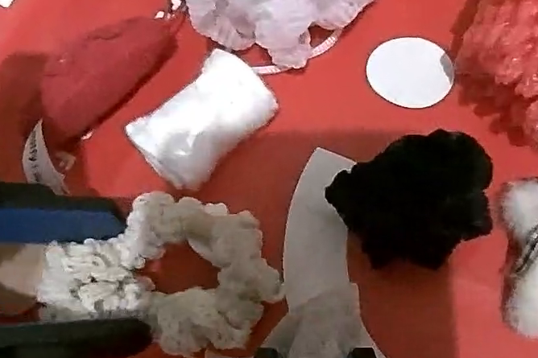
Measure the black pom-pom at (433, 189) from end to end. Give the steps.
Real size ≈ 4.2 cm
Edge pixels: (360, 240), (486, 153)
Size in the image = √((486 - 360)² + (240 - 153)²) = 153 px
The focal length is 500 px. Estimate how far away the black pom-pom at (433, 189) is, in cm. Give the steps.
Distance = focal length × real size / size in the image = 500 × 4.2 / 153 = 13.7 cm
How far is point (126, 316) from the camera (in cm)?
13.8
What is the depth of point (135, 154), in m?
0.185
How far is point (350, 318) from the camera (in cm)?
13.2
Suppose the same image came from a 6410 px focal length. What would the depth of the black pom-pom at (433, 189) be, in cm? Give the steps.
Distance = focal length × real size / size in the image = 6410 × 4.2 / 153 = 176.0 cm
